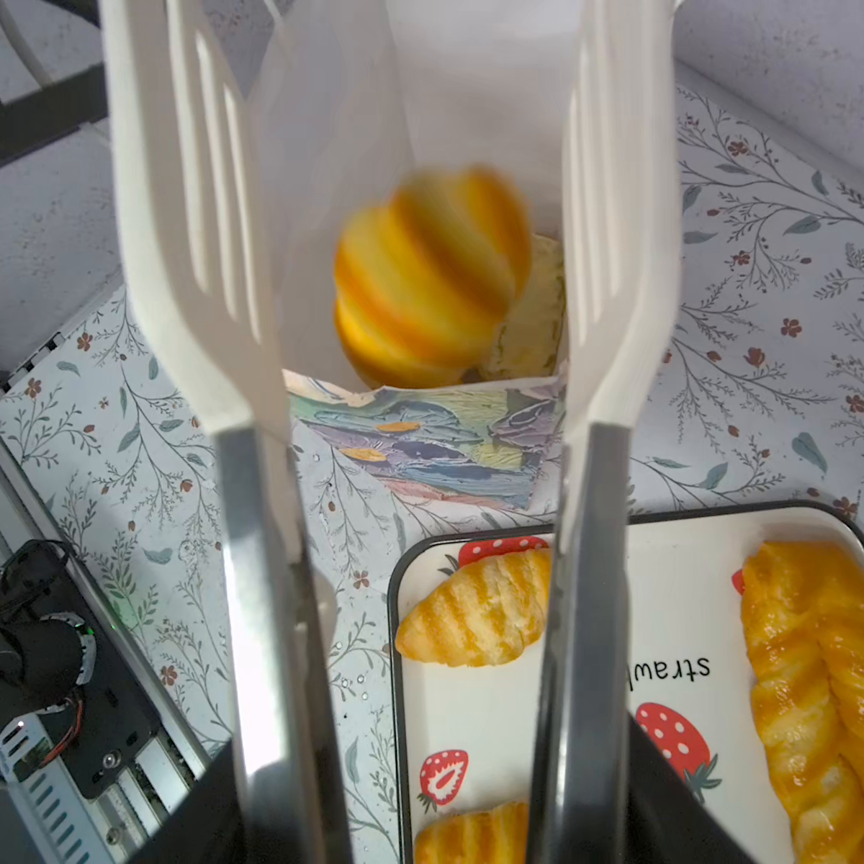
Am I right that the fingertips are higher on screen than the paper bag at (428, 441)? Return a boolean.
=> False.
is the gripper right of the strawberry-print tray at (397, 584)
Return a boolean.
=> True
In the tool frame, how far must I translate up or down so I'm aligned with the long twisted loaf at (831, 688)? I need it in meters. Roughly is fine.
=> In the end effector's frame, the vertical correction needed to align with the long twisted loaf at (831, 688) is 0.20 m down.
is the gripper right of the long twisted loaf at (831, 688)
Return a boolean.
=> False
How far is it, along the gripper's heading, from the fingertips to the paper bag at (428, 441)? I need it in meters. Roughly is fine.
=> Roughly 0.13 m ahead of the tips.
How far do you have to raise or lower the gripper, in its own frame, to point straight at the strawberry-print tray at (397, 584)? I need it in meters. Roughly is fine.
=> The up/down move of the end effector in its own frame that lines it up with the strawberry-print tray at (397, 584) is 0.19 m down.
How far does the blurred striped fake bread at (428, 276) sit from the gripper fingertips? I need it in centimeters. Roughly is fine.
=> The fingertips are 12 cm from the blurred striped fake bread at (428, 276).
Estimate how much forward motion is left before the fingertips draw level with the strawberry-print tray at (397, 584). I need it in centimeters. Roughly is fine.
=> The strawberry-print tray at (397, 584) is 22 cm ahead.
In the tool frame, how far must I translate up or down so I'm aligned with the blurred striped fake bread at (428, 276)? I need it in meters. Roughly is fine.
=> The gripper's vertical error to the blurred striped fake bread at (428, 276), expressed in its own frame, is 0.06 m up.
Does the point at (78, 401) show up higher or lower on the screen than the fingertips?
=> In the image, the point at (78, 401) appears higher than the fingertips.
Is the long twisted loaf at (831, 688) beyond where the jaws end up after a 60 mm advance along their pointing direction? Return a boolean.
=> True
